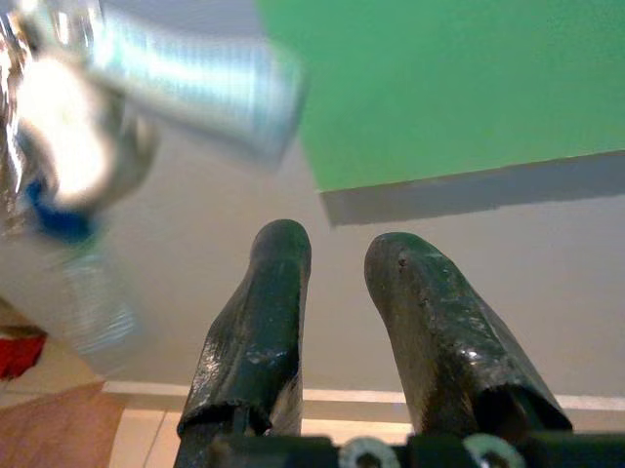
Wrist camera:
Operator: The point at (536, 113) — depth (m)?
Robot: 0.277
Operator: Estimate how far from the lens the point at (341, 105) is. Use m.
Robot: 0.304
Operator: The point at (424, 112) is how far from the camera (m)?
Robot: 0.295
